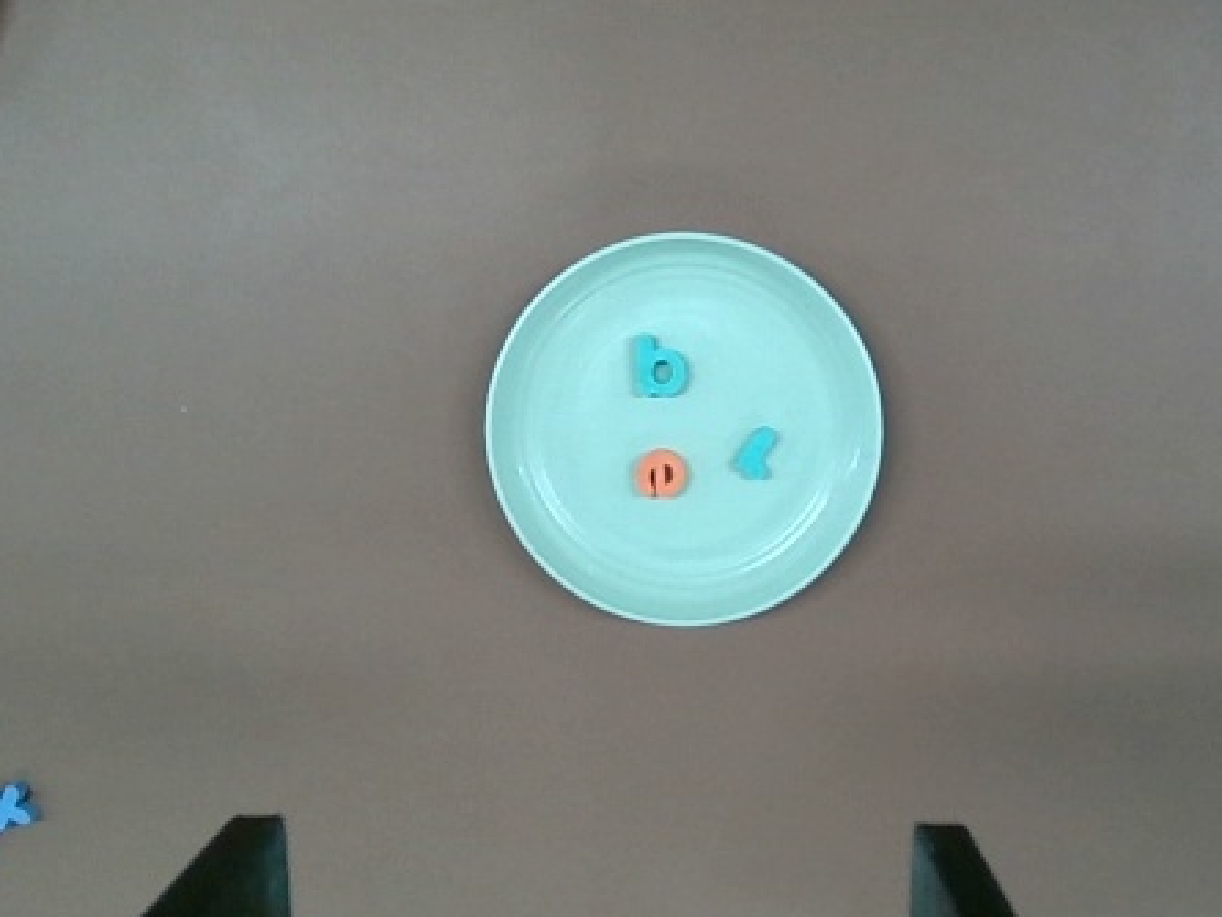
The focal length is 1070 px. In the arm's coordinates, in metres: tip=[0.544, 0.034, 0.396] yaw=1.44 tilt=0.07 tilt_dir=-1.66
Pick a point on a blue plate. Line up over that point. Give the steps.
Blue plate: at (687, 344)
Spot straight below the gripper: (703, 485)
Error right in the image: about -0.007 m
Error up in the image: about 0.073 m
Image right, in the arm's axes = (cos(yaw), sin(yaw)) = (cos(1.44), sin(1.44)) = (0.130, 0.991)
Image up, in the arm's axes = (-sin(yaw), cos(yaw)) = (-0.991, 0.130)
Move = error right * image right + error up * image up = -0.007 * (0.130, 0.991) + 0.073 * (-0.991, 0.130) = (-0.073, 0.003) m
New position = tip + move = (0.544, 0.034) + (-0.073, 0.003) = (0.471, 0.037) m
Length of the move = sqrt((-0.073)^2 + 0.003^2) = 0.073 m
Lined up already (within 0.02 m)? 0.073 >= 0.02, so no
